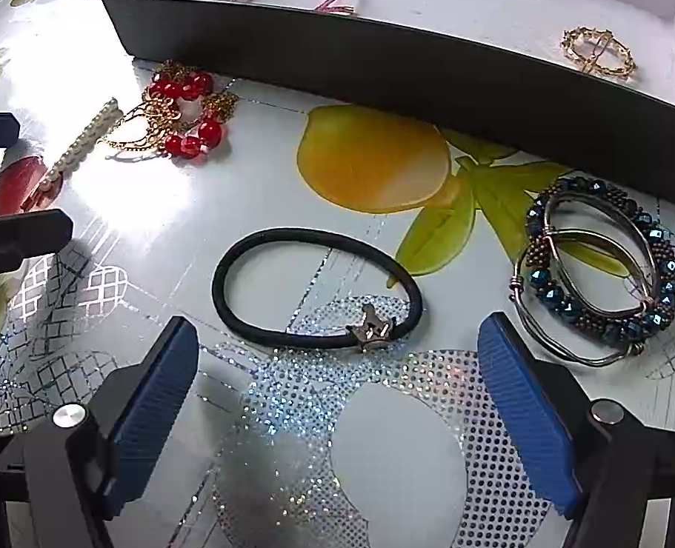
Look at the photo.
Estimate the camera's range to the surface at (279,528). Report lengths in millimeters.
Roughly 103 mm

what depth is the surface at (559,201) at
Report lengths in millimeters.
Roughly 139 mm

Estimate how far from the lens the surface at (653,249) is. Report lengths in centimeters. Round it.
Roughly 13 cm

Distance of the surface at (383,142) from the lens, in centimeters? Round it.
Roughly 16 cm

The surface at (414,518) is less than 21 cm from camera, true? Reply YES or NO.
YES

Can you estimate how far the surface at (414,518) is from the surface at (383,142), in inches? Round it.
Roughly 5 in

